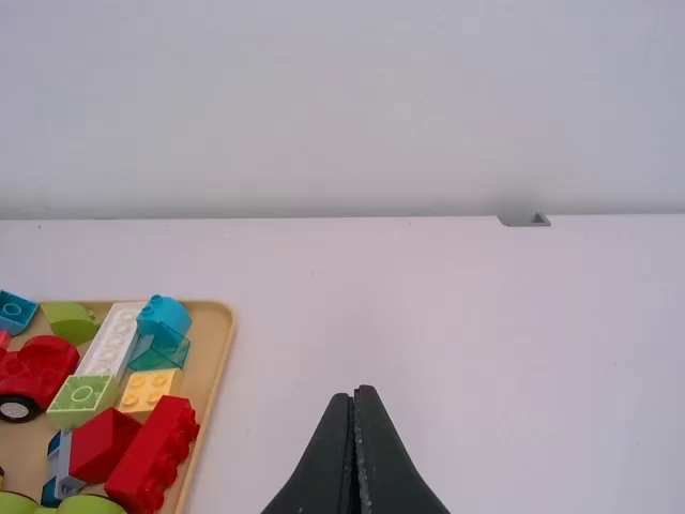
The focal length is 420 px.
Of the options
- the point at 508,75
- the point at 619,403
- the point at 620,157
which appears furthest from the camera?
the point at 620,157

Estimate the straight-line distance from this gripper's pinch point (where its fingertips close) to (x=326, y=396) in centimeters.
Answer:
23.9

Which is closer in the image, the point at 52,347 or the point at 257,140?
the point at 52,347

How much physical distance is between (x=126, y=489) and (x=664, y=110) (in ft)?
2.23

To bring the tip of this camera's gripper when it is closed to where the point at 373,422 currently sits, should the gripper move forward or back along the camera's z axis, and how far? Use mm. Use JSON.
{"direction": "back", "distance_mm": 20}

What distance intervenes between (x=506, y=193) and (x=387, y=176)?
0.559ft

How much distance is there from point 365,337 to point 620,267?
12.34 inches

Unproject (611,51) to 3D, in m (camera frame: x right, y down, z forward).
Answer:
(0.306, -0.246, 0.487)

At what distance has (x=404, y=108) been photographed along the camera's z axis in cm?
52.0

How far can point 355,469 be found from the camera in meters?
0.07

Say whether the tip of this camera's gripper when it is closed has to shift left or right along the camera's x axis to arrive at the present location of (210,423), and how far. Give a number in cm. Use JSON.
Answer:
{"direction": "left", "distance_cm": 10.4}

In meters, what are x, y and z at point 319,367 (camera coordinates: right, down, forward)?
(-0.027, 0.088, 0.347)

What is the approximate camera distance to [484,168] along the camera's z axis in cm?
56.4

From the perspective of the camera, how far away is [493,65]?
0.49 meters

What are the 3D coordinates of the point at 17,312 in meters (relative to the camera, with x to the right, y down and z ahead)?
(-0.303, 0.046, 0.375)

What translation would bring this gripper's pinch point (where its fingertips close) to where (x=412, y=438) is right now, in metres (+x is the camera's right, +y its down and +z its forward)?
(0.042, 0.090, 0.199)

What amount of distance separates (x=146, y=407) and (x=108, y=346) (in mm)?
85

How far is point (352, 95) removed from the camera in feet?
1.67

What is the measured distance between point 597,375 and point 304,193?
0.40 meters

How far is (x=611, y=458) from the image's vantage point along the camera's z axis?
0.28 meters

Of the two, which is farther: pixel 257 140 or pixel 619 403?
pixel 257 140

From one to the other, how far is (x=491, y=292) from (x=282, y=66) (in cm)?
35.1

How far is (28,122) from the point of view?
51.7cm

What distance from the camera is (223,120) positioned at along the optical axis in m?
0.52

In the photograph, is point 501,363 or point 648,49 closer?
point 501,363

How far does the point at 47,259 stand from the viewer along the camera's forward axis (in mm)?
480

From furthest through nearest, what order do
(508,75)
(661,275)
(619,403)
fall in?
1. (508,75)
2. (661,275)
3. (619,403)
